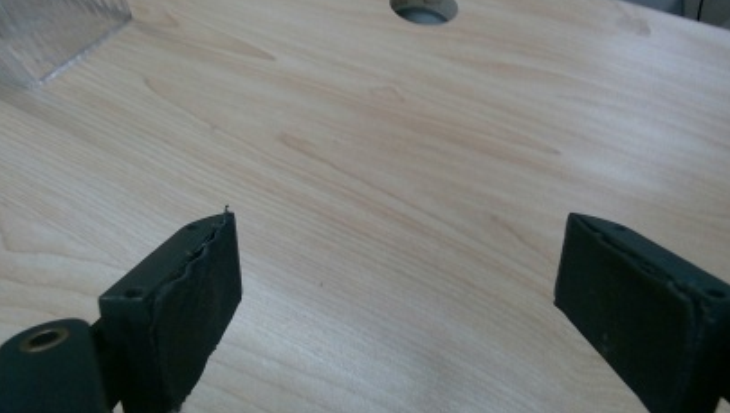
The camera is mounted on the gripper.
> does pixel (703, 62) sit closer to the lens than pixel (80, 110) does
Options: Yes | No
No
> Depth of pixel (363, 96) from the viewer?
Options: 12.4 centimeters | 22.9 centimeters | 6.7 centimeters
22.9 centimeters
> Could you estimate how far pixel (561, 40) is from the camera?
Options: 14.7 centimeters | 27.2 centimeters
27.2 centimeters
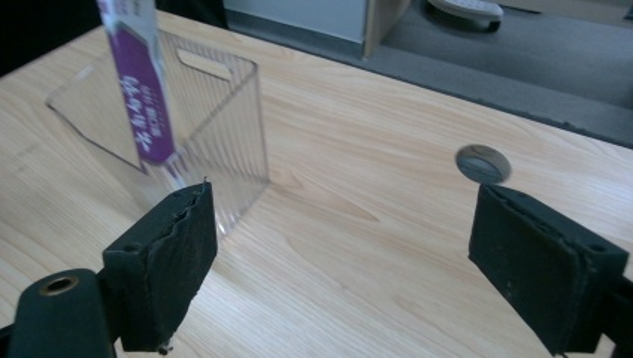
> does pixel (175, 340) sit closer to the lens than pixel (553, 73) does
Options: No | Yes
Yes
> Depth of pixel (439, 172) from the viewer?
Options: 29.7 centimeters | 14.8 centimeters
29.7 centimeters
> Could you estimate how far pixel (423, 187) is from the camera?
Options: 8.5 centimeters | 15.6 centimeters | 28.6 centimeters | 4.6 centimeters
28.6 centimeters
